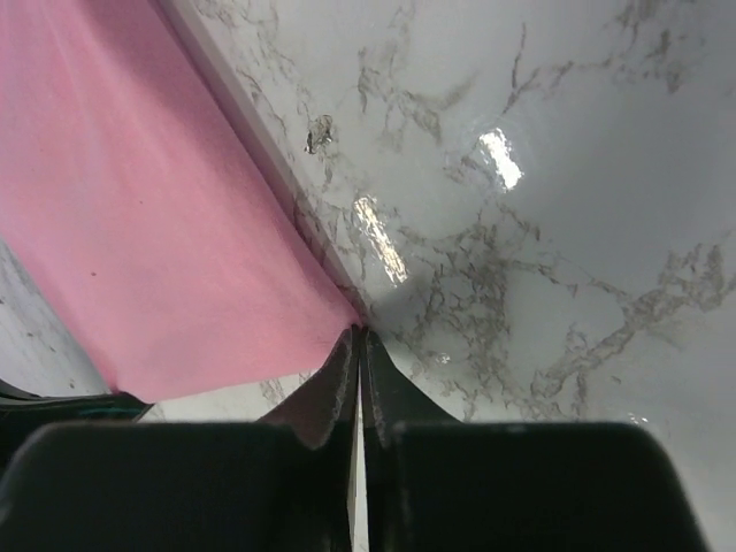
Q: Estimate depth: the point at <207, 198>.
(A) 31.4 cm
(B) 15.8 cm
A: B
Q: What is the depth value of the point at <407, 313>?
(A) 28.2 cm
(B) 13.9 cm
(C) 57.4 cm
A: B
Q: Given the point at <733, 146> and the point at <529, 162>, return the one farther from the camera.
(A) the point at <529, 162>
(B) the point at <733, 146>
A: A
